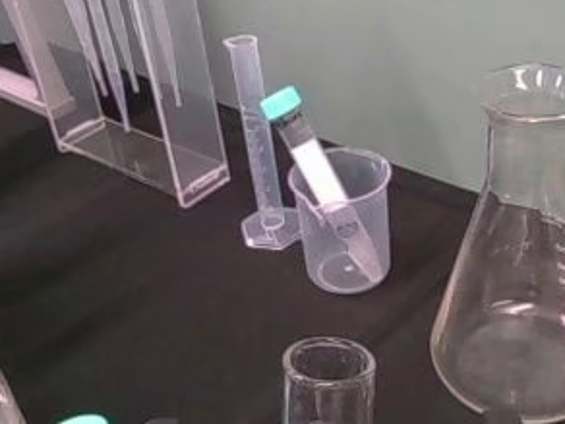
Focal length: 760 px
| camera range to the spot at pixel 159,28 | 48.0 centimetres. |
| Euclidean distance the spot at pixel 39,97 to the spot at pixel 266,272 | 33.5 centimetres. |
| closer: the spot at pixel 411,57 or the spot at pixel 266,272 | The spot at pixel 266,272. |
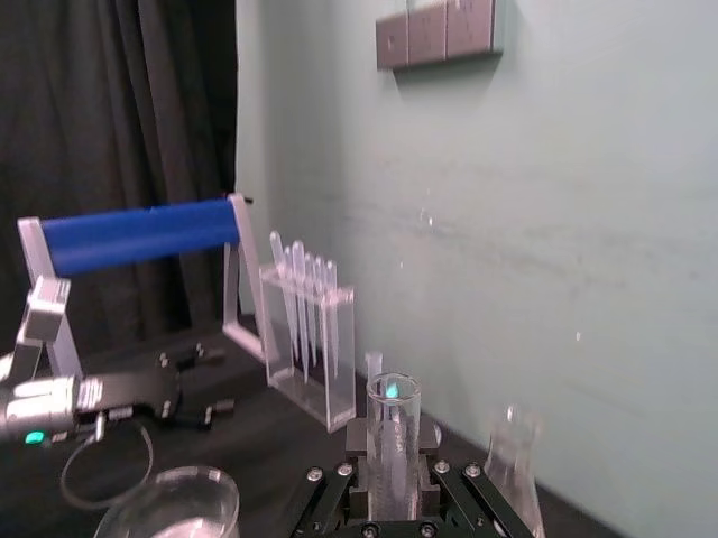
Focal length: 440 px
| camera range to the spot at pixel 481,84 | 74.3 centimetres. |
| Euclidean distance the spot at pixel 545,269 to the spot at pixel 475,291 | 15.7 centimetres. |
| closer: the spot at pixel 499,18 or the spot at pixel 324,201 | The spot at pixel 499,18. |
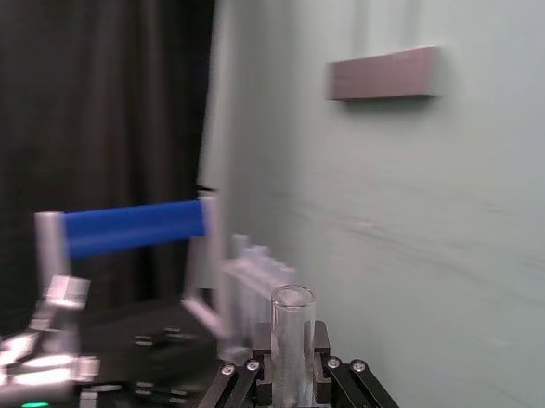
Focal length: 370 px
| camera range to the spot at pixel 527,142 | 57.1 centimetres. |
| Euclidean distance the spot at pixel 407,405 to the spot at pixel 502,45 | 72.0 centimetres. |
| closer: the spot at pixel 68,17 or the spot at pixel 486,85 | The spot at pixel 486,85. |
